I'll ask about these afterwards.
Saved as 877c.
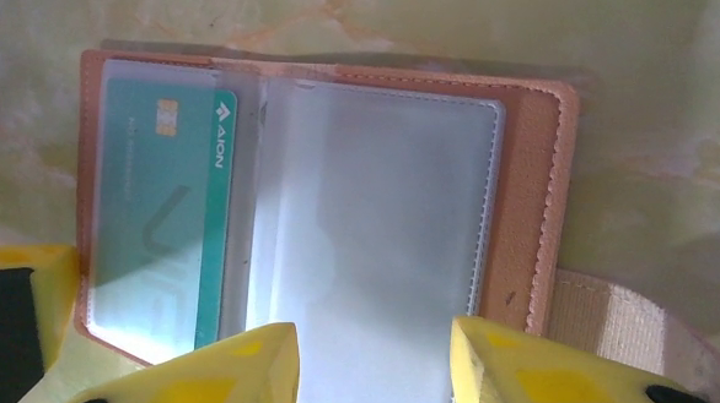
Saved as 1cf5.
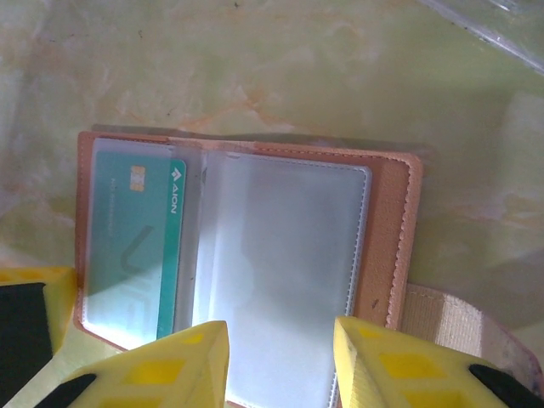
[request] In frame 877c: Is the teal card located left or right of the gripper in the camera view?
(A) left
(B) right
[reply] A
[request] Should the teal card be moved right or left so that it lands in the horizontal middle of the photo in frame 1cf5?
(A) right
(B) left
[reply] A
